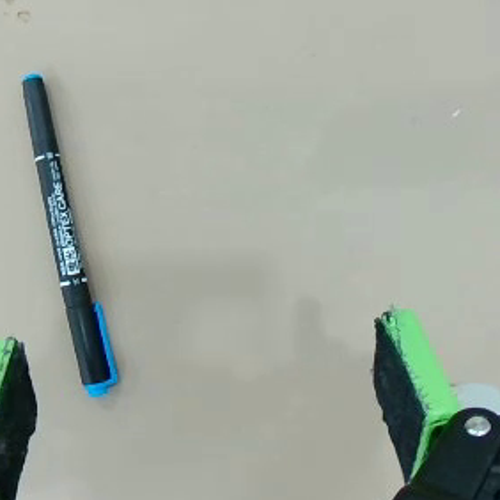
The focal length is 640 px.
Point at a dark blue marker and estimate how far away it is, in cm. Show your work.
Location: (64, 233)
Edges: (30, 74), (103, 394)
Size in the image = √((103 − 30)² + (394 − 74)²) = 328 px
True size ≈ 13.2 cm
Depth = focal length × true size ÷ size in the image = 640 × 13.2 ÷ 328 = 25.8 cm
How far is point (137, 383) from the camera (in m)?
0.247
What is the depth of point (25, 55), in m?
0.269
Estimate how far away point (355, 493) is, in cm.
22.8
